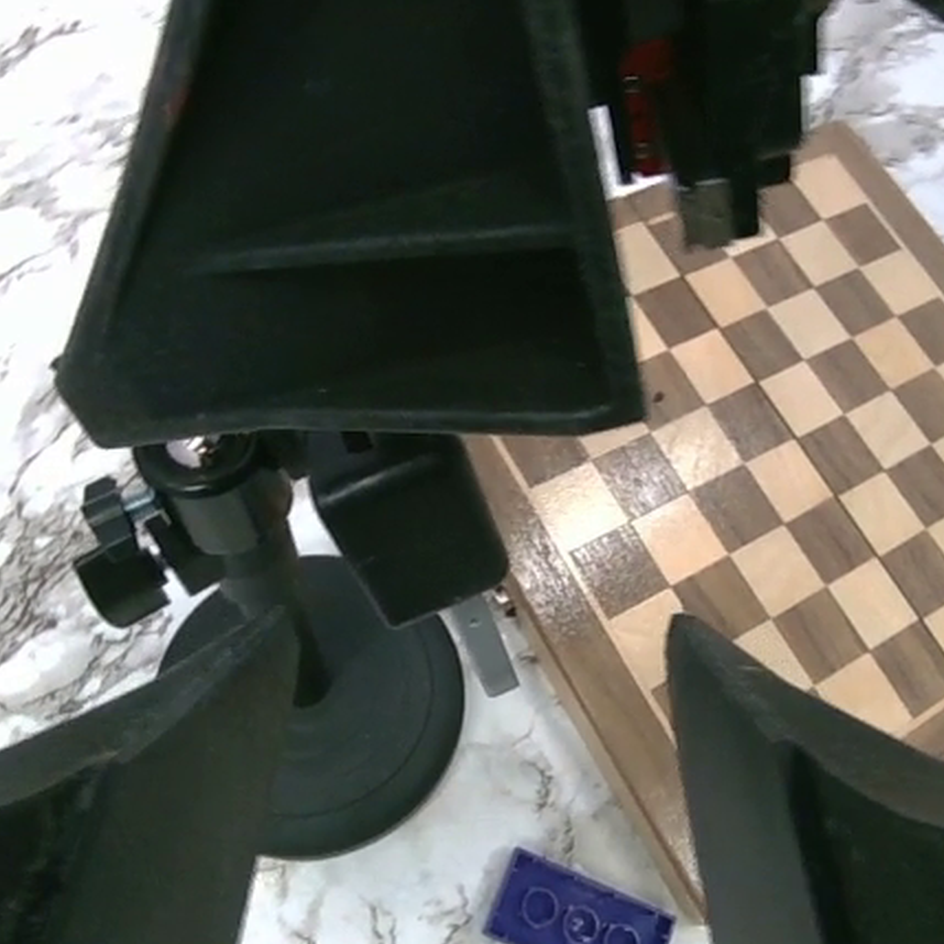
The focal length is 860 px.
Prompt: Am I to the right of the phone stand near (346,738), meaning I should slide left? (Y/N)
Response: Y

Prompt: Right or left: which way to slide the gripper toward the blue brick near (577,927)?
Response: right

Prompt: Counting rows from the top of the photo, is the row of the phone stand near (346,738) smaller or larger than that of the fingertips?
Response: larger

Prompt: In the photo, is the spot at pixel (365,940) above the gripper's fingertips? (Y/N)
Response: N

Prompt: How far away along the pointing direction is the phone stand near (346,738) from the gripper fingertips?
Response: 62 millimeters

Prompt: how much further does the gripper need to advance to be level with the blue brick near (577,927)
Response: 6 millimeters

